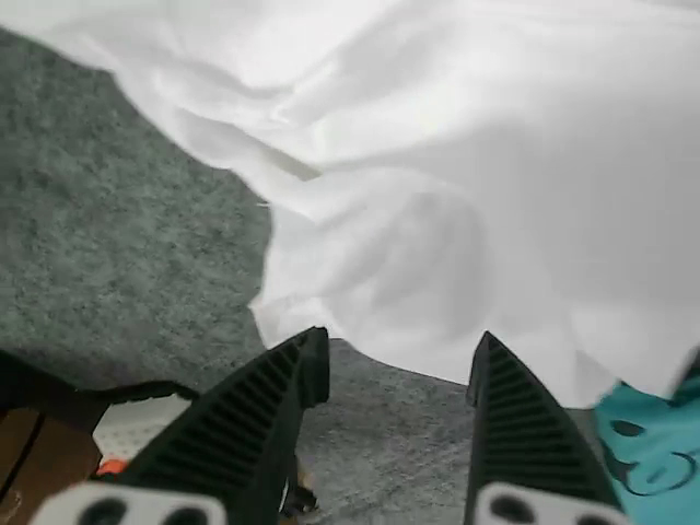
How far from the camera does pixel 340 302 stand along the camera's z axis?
0.186 m

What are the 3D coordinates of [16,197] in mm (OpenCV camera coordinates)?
(-125, -24, 179)

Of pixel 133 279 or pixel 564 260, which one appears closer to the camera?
pixel 564 260

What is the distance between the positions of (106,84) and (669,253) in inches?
6.89

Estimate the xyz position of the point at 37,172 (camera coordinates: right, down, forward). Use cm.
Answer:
(-11.1, -3.1, 17.0)

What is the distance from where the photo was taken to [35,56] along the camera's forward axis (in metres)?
0.143

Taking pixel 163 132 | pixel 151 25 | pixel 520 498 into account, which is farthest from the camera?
pixel 163 132

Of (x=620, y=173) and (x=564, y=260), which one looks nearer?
(x=620, y=173)

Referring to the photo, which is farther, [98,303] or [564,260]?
[98,303]

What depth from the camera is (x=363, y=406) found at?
226 mm

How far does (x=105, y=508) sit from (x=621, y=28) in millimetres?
139

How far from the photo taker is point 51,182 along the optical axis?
6.78 inches

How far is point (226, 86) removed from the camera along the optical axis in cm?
13.9

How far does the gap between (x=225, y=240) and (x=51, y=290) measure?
0.092 m

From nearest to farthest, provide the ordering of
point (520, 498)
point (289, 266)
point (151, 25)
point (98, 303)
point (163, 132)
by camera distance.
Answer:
1. point (520, 498)
2. point (151, 25)
3. point (163, 132)
4. point (289, 266)
5. point (98, 303)

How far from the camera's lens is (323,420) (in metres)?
0.238

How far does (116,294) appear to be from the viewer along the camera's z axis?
205 mm

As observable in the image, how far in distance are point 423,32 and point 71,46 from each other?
96 millimetres

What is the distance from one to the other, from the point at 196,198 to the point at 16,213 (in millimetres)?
76

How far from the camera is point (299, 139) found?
0.146 m

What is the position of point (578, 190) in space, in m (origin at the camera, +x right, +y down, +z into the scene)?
(0.062, -0.021, 0.141)

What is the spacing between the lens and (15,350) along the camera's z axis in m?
0.246

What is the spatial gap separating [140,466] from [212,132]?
0.327 feet
